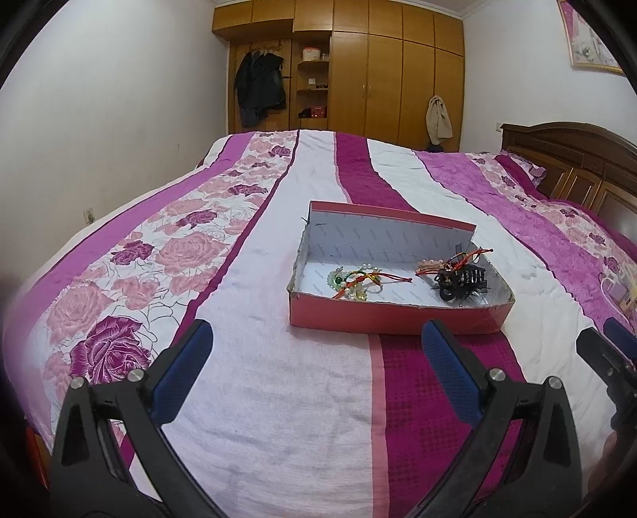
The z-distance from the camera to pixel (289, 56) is 93.5 inches.
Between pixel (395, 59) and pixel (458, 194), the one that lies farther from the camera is pixel (395, 59).
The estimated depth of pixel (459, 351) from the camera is 2.9 inches.
